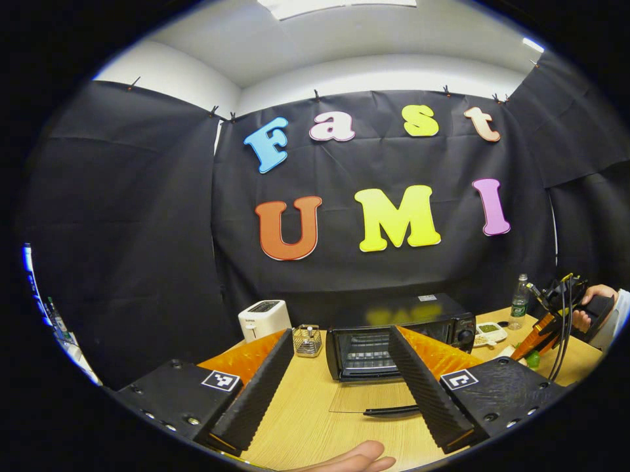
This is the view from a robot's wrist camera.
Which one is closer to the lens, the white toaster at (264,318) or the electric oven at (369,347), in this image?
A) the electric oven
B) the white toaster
A
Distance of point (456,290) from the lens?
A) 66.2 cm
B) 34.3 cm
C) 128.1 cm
A
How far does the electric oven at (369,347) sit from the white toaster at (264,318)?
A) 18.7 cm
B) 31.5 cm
B
